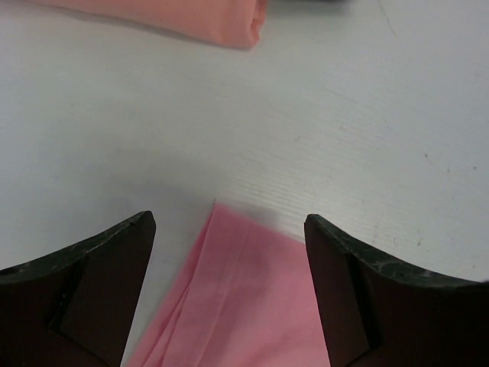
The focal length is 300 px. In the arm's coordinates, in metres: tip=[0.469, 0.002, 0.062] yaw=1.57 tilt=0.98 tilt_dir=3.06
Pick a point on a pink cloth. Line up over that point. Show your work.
Pink cloth: pixel (244, 290)
Where the gripper would land: (222, 218)
Gap right in the picture ≈ 0.014 m
Gap up in the picture ≈ -0.046 m
Picture right, in the arm's axes = (cos(yaw), sin(yaw)) = (cos(1.57), sin(1.57)) = (0.001, 1.000)
Picture up, in the arm's axes = (-sin(yaw), cos(yaw)) = (-1.000, 0.001)
Move = gap right · picture right + gap up · picture up = 0.014 · (0.001, 1.000) + (-0.046) · (-1.000, 0.001) = (0.046, 0.014) m
Target = tip + move = (0.469, 0.002) + (0.046, 0.014) = (0.515, 0.016) m
Length of the move = √(0.046² + 0.014²) = 0.048 m
Lined up to begin with (within 0.02 m)? 0.048 ≥ 0.02, so no
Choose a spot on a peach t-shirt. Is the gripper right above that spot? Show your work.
Peach t-shirt: pixel (215, 18)
Where the gripper would land: (222, 218)
Gap right in the picture ≈ -0.007 m
Gap up in the picture ≈ 0.118 m
Picture right, in the arm's axes = (cos(yaw), sin(yaw)) = (cos(1.57), sin(1.57)) = (0.001, 1.000)
Picture up, in the arm's axes = (-sin(yaw), cos(yaw)) = (-1.000, 0.001)
Move = gap right · picture right + gap up · picture up = -0.007 · (0.001, 1.000) + 0.118 · (-1.000, 0.001) = (-0.118, -0.007) m
Target = tip + move = (0.469, 0.002) + (-0.118, -0.007) = (0.351, -0.005) m
Length of the move = √((-0.118)² + (-0.007)²) = 0.118 m
Lined up (within 0.02 m)? 0.118 ≥ 0.02, so no
